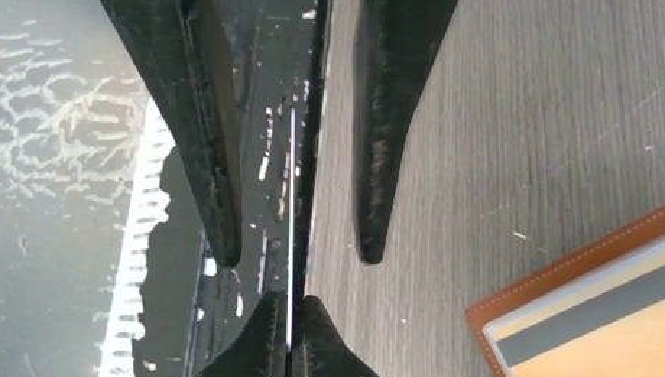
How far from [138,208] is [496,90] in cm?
23.8

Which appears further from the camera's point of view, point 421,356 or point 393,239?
point 393,239

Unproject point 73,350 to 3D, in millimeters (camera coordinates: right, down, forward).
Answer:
(-168, 105, 390)

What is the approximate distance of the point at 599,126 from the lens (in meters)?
0.318

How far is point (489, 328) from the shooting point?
0.287 m

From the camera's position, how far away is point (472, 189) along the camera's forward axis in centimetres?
33.1

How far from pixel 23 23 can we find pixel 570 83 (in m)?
0.460

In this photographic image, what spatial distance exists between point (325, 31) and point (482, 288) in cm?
19.9

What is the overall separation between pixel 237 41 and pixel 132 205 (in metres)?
0.135

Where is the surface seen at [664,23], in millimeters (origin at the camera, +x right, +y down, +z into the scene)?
(165, -82, 326)

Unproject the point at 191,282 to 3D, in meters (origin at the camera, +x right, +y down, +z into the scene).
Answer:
(-0.086, 0.057, 0.374)

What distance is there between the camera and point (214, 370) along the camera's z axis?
93mm

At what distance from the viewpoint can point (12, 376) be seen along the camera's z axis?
1.319ft

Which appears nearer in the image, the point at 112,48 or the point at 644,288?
the point at 644,288

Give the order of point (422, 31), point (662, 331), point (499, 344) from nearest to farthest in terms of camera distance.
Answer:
point (422, 31) < point (662, 331) < point (499, 344)

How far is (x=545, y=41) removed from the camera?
348 millimetres

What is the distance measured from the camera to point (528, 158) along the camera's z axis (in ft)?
1.069

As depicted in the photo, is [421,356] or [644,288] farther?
[421,356]

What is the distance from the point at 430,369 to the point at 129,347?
0.612ft

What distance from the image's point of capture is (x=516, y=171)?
326 millimetres

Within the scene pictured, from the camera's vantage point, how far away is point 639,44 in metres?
0.327

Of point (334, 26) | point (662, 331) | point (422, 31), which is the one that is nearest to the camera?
point (422, 31)

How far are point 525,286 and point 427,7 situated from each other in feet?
0.685
